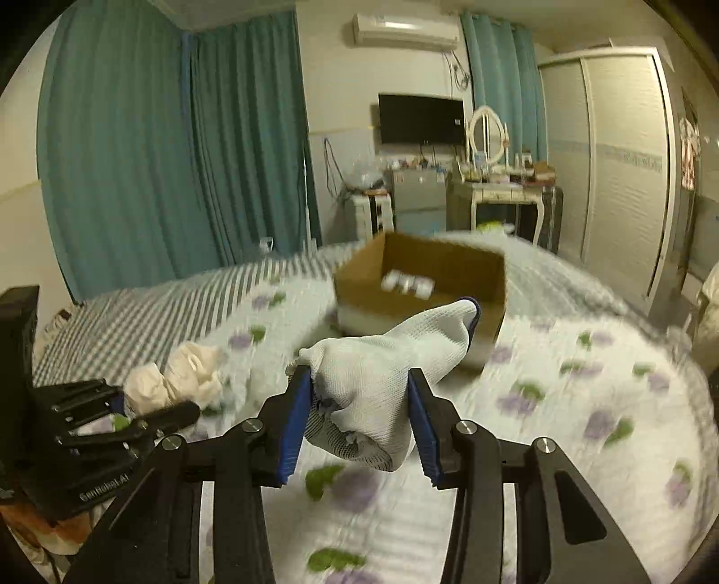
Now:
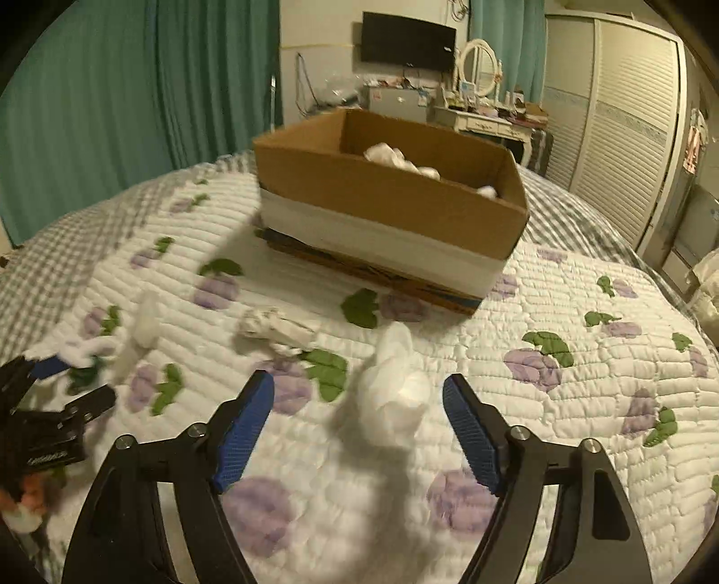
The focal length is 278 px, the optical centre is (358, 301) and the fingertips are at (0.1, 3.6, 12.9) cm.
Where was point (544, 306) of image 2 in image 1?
[531, 362]
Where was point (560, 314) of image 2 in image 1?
[542, 365]
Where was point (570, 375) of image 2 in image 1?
[542, 405]
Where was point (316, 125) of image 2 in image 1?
[365, 252]
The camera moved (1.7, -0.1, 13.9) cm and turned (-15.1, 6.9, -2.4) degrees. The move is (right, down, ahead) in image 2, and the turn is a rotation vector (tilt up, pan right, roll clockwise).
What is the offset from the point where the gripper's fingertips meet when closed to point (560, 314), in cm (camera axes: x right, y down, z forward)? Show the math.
Same point in image 1: (542, 365)
Lens distortion: large, but it mostly cancels out here
With the camera's turn undone = (542, 365) rotated by (15.1, -6.9, 2.4) degrees = (492, 295)
Disparity in x = 492 − 560 = -68 px
Pixels from centre = 492 − 358 = 134 px
Depth = (focal length × move right − pixels from centre × move ahead) / disparity = (278 × 1.7 − 134 × 13.9) / (-68) = (472.6 − 1862.6) / (-68) = -1390 / (-68) = 20.4 cm
Right of the camera ≈ 18.4 cm
Down from the camera ≈ 1.2 cm
From the fingertips = (right, down, depth) − fingertips = (18.4, 1.2, 20.4) − (0.1, 3.6, 12.9) = (18.3, -2.4, 7.5) cm
Between the fingers? no
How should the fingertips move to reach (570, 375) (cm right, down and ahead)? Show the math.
Same point in image 1: (542, 405)
Lens distortion: large, but it mostly cancels out here
With the camera's turn undone = (542, 405) rotated by (15.1, -6.9, 2.4) degrees = (486, 329)
Disparity in x = 486 − 570 = -84 px
Pixels from centre = 486 − 358 = 128 px
Depth = (focal length × move right − pixels from centre × move ahead) / disparity = (278 × 1.7 − 128 × 13.9) / (-84) = (472.6 − 1779.2) / (-84) = -1306.6 / (-84) = 15.6 cm
Right of the camera ≈ 15.8 cm
Down from the camera ≈ 5.5 cm
From the fingertips = (right, down, depth) − fingertips = (15.8, 5.5, 15.6) − (0.1, 3.6, 12.9) = (15.7, 1.9, 2.7) cm
Between the fingers? no
